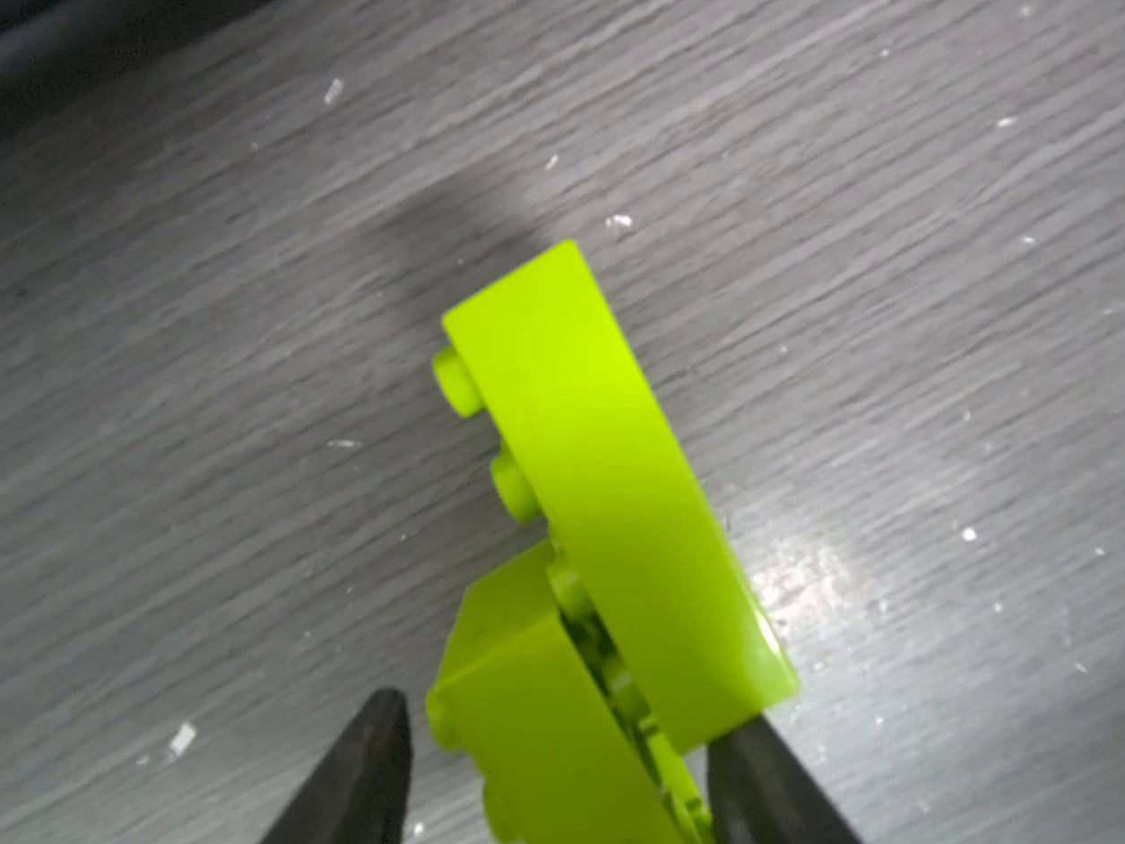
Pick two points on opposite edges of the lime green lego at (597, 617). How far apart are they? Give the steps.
Actual size ≈ 4.4 cm
Edge pixels: (427, 704), (731, 549)
Size in pixels = √((731 - 427)² + (704 - 549)²) = 341 px
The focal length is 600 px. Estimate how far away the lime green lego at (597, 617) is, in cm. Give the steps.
Depth = focal length · actual size / size in pixels = 600 · 4.4 / 341 = 7.7 cm
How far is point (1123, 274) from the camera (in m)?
0.11
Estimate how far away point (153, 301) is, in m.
0.11
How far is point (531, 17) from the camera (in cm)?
10.2
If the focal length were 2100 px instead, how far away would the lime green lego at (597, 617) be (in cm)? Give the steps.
Depth = focal length · actual size / size in pixels = 2100 · 4.4 / 341 = 27.1 cm
